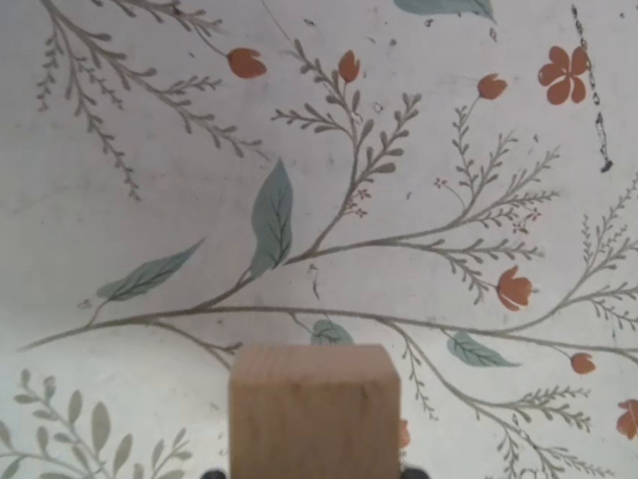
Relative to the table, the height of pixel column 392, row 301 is 0.0 cm.
